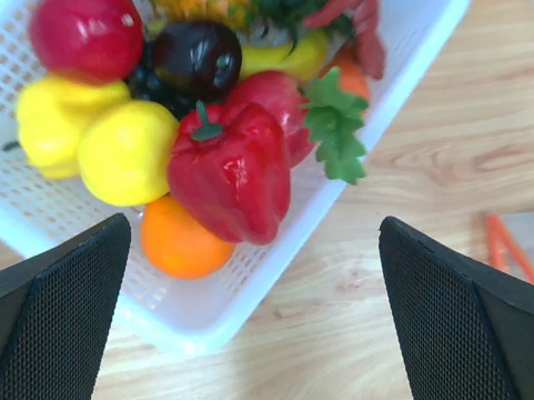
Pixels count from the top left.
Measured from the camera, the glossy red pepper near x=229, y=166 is 0.25 meters away.
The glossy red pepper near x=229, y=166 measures 0.08 meters across.
